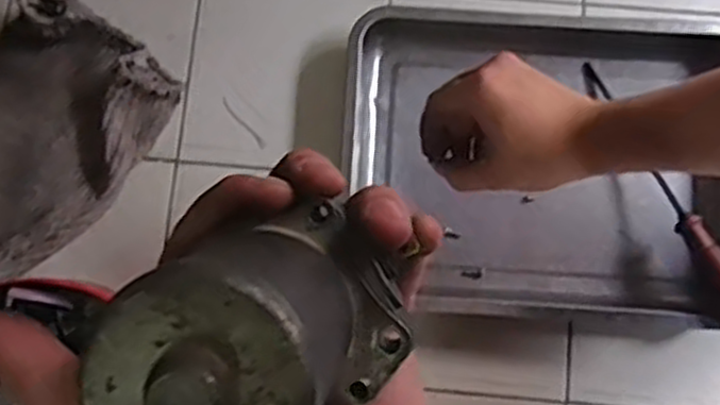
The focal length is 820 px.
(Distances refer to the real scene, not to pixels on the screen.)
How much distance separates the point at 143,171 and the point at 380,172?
9.27 inches

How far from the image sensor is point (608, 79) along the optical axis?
0.80 m

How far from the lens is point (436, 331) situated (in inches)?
30.24

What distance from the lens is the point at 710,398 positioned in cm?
75.9

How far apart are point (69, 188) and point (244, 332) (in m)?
0.70

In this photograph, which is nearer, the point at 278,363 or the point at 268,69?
the point at 278,363

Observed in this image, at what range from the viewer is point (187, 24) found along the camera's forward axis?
2.742 ft

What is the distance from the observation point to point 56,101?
81.9 centimetres

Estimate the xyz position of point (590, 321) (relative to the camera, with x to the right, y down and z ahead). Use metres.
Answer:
(0.214, 0.110, 0.757)

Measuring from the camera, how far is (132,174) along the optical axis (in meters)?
0.81

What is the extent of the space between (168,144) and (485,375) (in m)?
0.38

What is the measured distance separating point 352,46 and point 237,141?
14.9 cm

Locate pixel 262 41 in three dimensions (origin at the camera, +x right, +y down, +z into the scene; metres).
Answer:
(-0.100, -0.164, 0.827)

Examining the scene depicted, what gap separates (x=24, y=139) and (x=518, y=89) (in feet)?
1.74

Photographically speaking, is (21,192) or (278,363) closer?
(278,363)

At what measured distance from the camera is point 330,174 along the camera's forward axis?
0.752 ft

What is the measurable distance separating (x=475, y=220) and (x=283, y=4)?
29.5 centimetres

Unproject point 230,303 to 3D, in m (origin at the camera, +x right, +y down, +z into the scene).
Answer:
(-0.026, 0.020, 0.164)

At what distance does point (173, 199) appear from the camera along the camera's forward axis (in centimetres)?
81.1

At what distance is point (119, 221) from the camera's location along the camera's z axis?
2.661ft
